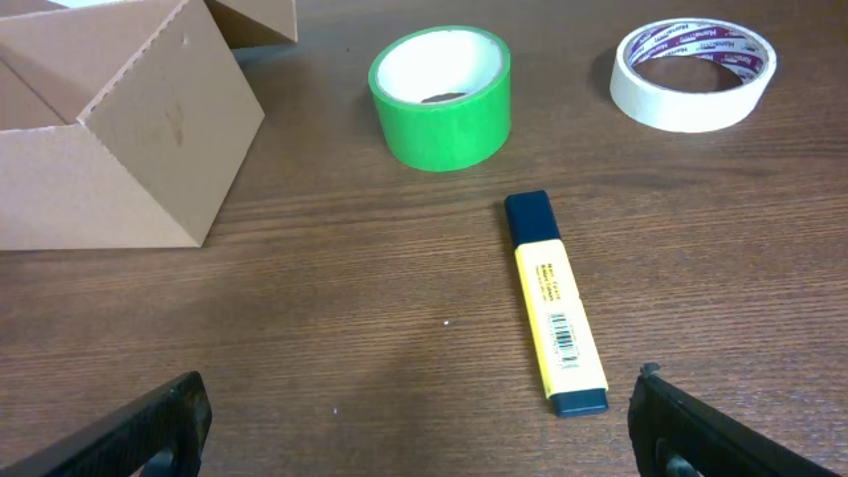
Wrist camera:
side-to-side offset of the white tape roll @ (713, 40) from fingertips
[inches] 7.9 inches right, roughly.
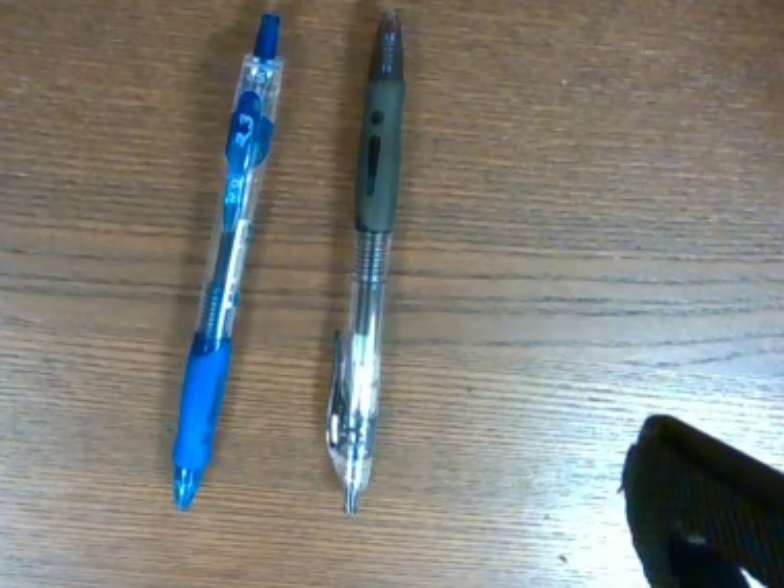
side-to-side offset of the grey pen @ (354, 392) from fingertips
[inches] 0.5 inches right, roughly.
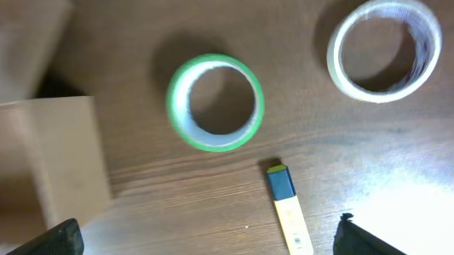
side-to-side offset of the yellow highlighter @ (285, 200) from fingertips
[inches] 3.2 inches right, roughly.
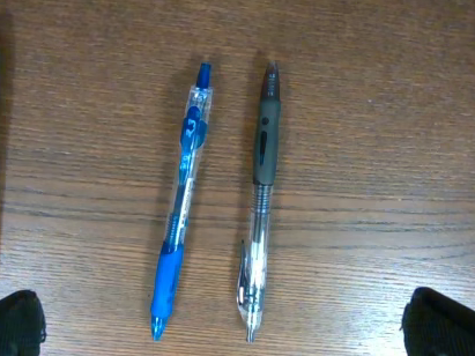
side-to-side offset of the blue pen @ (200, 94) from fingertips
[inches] 0.5 inches left, roughly.
